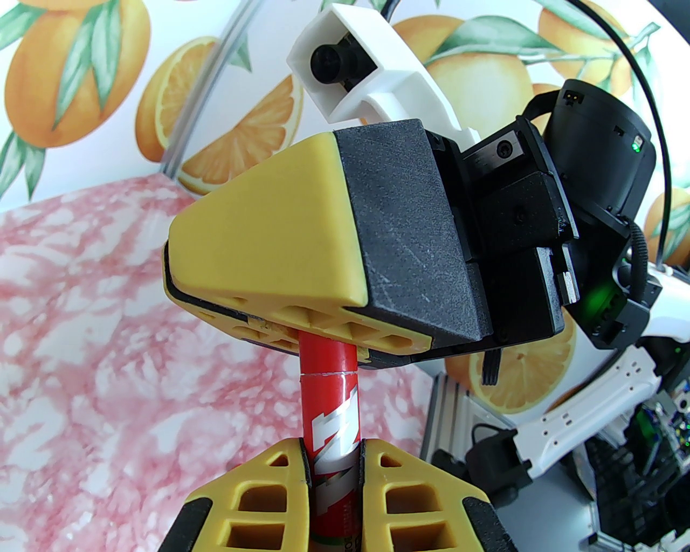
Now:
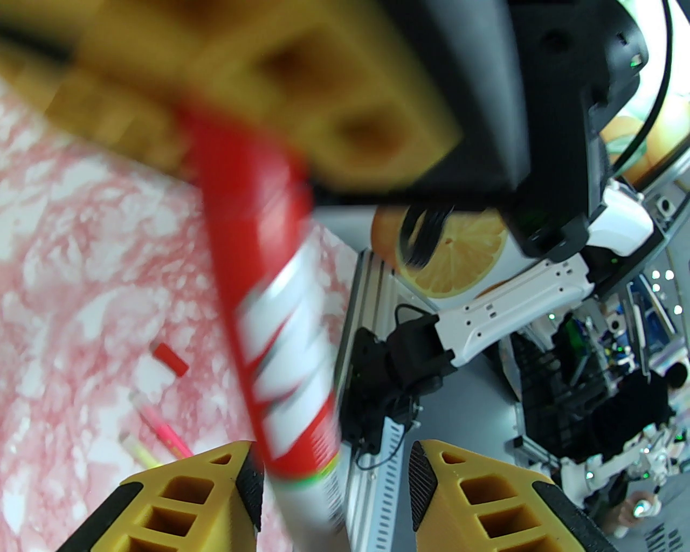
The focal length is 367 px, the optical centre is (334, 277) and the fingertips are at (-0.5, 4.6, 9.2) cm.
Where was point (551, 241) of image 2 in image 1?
[613, 331]
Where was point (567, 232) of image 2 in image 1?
[624, 321]
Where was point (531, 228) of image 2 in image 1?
[594, 325]
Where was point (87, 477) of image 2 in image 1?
out of view
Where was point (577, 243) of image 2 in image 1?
[635, 330]
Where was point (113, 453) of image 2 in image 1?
out of view
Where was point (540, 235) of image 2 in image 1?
[601, 330]
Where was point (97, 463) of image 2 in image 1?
out of view
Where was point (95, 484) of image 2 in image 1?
out of view
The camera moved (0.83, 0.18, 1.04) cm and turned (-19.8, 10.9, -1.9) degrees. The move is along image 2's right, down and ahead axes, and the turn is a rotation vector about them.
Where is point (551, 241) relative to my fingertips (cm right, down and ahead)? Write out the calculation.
Same point in image 1: (613, 331)
Lens distortion: too large to triangulate
Depth: about 16.7 cm
Right of the camera: about 11.5 cm
Down from the camera: about -1.9 cm
From the fingertips = (right, down, depth) - fingertips = (11.5, -1.9, 16.7) - (-0.5, 4.6, 9.2) = (12.0, -6.5, 7.5) cm
Would closing now pinch that exact spot? no
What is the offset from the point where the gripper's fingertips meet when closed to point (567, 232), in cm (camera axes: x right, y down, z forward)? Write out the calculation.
Same point in image 1: (624, 321)
Lens distortion: too large to triangulate
Depth: about 16.3 cm
Right of the camera: about 12.4 cm
Down from the camera: about -2.4 cm
From the fingertips = (right, down, depth) - fingertips = (12.4, -2.4, 16.3) - (-0.5, 4.6, 9.2) = (12.9, -7.0, 7.1) cm
Would closing now pinch that exact spot? no
